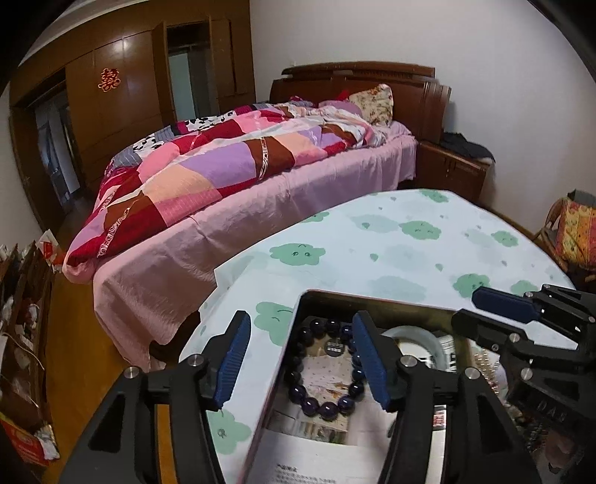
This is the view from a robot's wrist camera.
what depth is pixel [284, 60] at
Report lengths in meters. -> around 2.077 m
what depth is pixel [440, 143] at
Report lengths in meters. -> around 1.256 m
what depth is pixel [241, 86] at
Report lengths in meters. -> around 2.542 m
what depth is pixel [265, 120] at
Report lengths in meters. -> around 1.059 m
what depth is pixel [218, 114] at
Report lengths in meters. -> around 2.542 m
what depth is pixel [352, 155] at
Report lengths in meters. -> around 1.045 m
